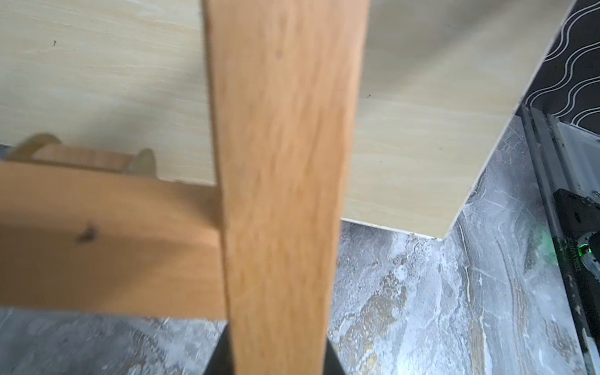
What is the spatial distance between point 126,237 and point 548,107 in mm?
716

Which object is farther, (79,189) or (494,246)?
(494,246)

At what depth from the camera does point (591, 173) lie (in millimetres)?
491

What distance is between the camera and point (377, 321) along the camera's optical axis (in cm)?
27.0

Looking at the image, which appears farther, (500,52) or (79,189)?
(500,52)

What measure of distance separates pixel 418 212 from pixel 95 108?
0.801ft

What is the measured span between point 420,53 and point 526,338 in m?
0.280

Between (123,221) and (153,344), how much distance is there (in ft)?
0.643

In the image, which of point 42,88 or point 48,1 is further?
point 42,88

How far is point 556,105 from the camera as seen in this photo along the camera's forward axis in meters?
0.563

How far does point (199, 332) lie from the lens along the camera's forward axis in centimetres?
22.8

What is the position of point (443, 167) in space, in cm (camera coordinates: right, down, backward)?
(9.4, -1.3, -20.4)

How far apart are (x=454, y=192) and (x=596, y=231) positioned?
0.280 m

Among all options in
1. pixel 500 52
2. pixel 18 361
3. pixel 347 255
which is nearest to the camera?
pixel 500 52

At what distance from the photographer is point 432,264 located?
318 mm

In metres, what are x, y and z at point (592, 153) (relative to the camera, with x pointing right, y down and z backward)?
(0.482, -0.053, -0.527)

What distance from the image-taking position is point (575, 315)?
329 millimetres

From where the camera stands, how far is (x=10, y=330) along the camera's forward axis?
0.646ft

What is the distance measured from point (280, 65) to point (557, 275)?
1.429 ft

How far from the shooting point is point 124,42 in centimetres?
17.6

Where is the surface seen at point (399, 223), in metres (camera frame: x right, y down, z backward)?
(0.076, 0.026, -0.240)

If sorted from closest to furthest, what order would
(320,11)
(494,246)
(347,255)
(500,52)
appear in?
(320,11) → (500,52) → (347,255) → (494,246)

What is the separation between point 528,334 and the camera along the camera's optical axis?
302 mm
